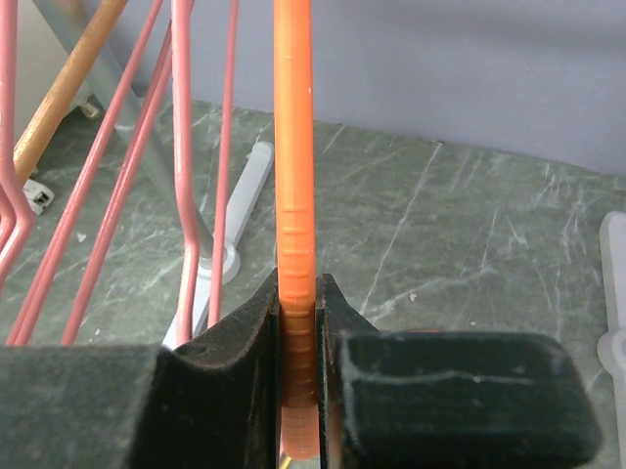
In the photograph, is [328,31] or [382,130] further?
[382,130]

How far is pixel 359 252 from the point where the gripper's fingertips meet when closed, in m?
0.358

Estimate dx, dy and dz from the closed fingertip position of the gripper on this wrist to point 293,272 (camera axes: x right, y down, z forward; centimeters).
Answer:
(-0.4, -0.5, -4.1)

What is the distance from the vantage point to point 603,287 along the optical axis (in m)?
0.483

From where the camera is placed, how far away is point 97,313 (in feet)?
1.516

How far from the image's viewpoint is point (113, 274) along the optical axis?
0.486 metres

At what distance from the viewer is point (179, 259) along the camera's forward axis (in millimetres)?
496

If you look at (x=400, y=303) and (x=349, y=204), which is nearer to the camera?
(x=400, y=303)

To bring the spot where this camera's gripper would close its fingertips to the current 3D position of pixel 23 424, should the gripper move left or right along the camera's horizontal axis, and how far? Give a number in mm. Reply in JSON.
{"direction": "left", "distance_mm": 20}

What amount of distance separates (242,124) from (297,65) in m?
0.523

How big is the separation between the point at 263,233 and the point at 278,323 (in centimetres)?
41.5

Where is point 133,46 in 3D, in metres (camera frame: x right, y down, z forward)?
(-0.276, -0.274, 0.563)

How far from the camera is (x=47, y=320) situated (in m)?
0.457

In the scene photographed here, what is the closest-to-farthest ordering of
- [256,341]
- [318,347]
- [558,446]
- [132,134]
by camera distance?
1. [558,446]
2. [256,341]
3. [318,347]
4. [132,134]

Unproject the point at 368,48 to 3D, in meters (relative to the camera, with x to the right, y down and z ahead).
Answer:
(0.061, -0.236, 0.491)

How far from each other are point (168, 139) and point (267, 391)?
57.3 centimetres

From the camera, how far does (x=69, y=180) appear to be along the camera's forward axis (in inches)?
21.66

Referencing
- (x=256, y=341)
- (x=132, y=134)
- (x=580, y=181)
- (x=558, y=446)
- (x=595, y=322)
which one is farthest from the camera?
(x=580, y=181)

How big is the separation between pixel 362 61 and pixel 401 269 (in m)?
0.280

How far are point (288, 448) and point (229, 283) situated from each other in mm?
381

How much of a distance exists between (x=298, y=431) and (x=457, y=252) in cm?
43.4

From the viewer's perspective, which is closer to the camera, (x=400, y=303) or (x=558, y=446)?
(x=558, y=446)

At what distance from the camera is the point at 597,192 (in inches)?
21.62

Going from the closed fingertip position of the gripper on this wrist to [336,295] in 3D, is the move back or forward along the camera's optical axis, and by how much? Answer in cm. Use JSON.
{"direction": "back", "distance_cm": 3.7}

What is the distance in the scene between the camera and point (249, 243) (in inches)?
19.96

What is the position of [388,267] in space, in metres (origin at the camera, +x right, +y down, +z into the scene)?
(0.088, 0.046, 0.494)

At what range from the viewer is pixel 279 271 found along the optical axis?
110mm
